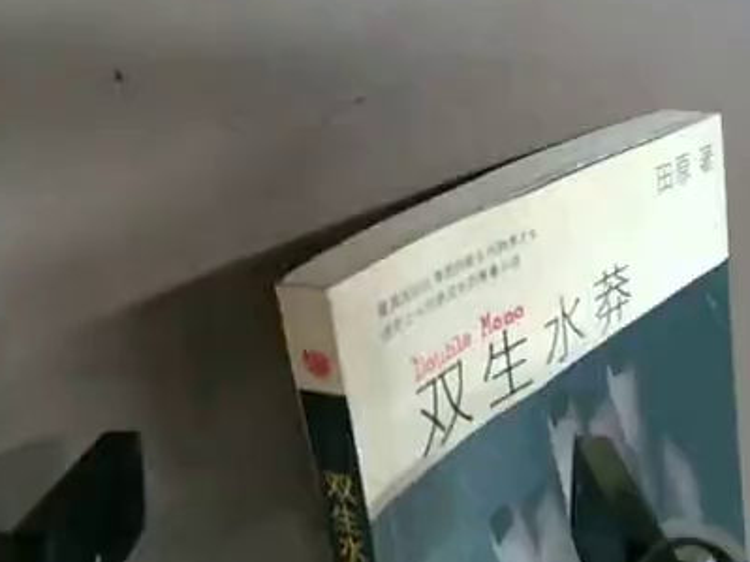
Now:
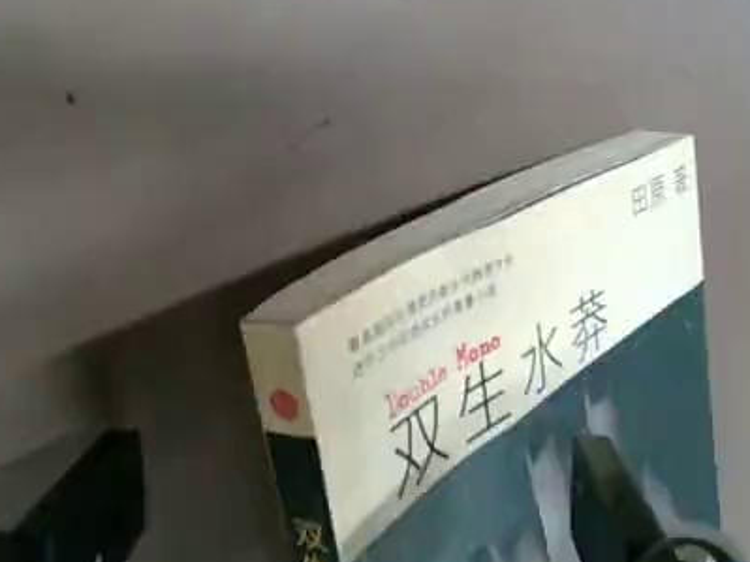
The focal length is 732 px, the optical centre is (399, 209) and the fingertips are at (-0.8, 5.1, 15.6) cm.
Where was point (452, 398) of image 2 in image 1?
[476, 363]
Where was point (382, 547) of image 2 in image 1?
[408, 502]
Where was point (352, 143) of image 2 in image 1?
[383, 121]
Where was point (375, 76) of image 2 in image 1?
[406, 56]
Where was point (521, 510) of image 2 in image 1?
[542, 472]
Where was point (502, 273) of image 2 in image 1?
[526, 245]
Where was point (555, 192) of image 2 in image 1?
[579, 168]
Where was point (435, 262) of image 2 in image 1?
[461, 233]
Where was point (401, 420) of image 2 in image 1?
[427, 382]
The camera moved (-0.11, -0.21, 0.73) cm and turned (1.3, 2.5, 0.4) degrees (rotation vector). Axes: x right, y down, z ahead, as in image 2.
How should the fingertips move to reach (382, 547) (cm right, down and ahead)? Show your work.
In image 1: (408, 502)
Lens distortion: small
Corrected for the turn = (408, 502) rotated by (-1.3, -2.5, -0.4) degrees = (378, 522)
Shift in y = 522 - 547 = -25 px
Pixels from centre = 522 - 209 = 313 px
Depth = (focal length × move down - pixels from centre × move ahead) / shift = (732 × (-0.21) - 313 × 0.73) / (-25) = (-153.72 - 228.49) / (-25) = -382.21 / (-25) = 15.3 cm
Right of the camera = (x - centre x) × depth / focal length = (382 - 399) × 15.3 / 732 = -0.4 cm
Down from the camera = (y - centre y) × depth / focal length = (547 - 209) × 15.3 / 732 = 7.1 cm
From the fingertips = (right, down, depth) - fingertips = (-0.4, 7.1, 15.3) - (-0.8, 5.1, 15.6) = (0.4, 2.0, -0.3) cm
Would closing now pinch that exact spot? no
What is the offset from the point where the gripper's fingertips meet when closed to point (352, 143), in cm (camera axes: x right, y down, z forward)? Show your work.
In image 1: (383, 121)
Lens distortion: small
Corrected for the turn = (383, 121) rotated by (-1.3, -2.5, -0.4) degrees = (351, 138)
Shift in y = 138 - 143 = -5 px, too small to triangulate
Depth ≈ 18.1 cm
Right of the camera = (x - centre x) × depth / focal length = (352 - 399) × 18.1 / 732 = -1.2 cm
Down from the camera = (y - centre y) × depth / focal length = (143 - 209) × 18.1 / 732 = -1.6 cm
From the fingertips = (right, down, depth) - fingertips = (-1.2, -1.6, 18.1) - (-0.8, 5.1, 15.6) = (-0.4, -6.7, 2.5) cm
Would closing now pinch that exact spot? no
